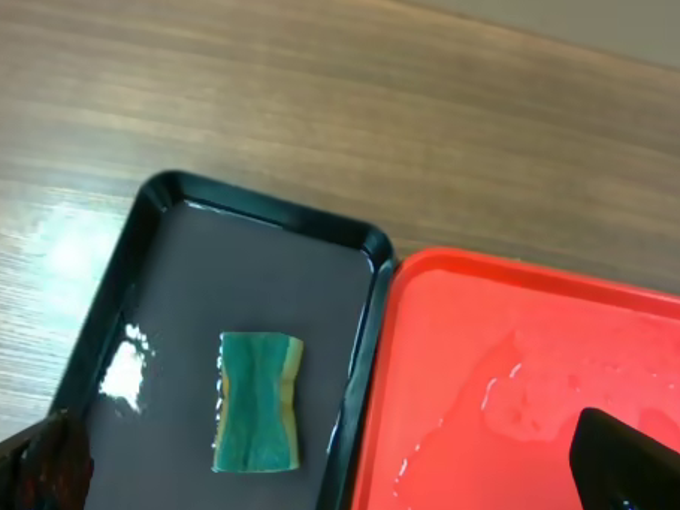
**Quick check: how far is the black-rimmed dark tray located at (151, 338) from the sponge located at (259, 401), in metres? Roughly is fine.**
0.10

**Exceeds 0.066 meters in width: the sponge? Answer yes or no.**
no

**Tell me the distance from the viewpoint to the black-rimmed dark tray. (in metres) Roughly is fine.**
0.35

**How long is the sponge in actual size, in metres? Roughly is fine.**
0.09

